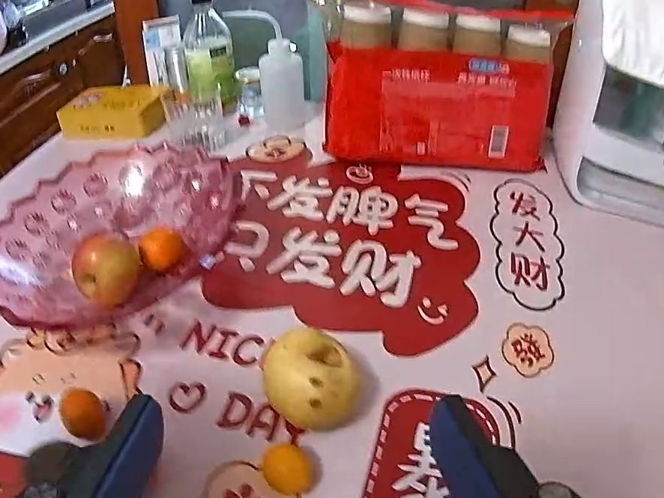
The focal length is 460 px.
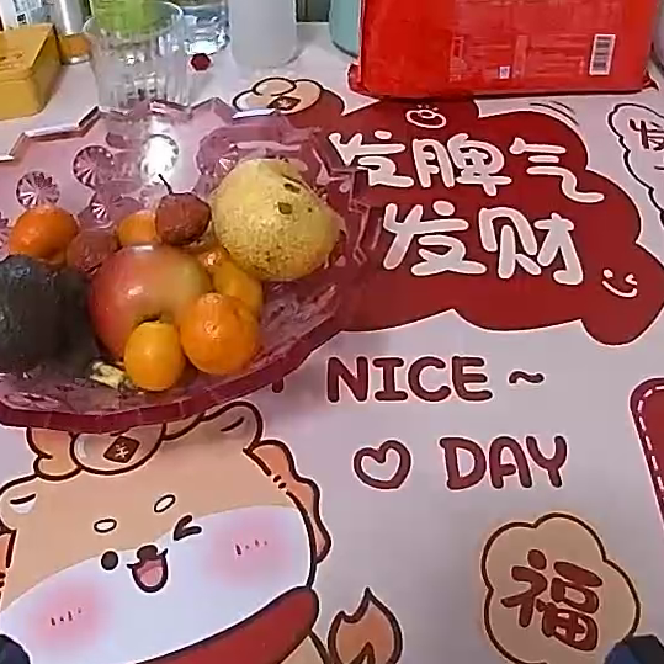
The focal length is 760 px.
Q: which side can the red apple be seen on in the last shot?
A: left
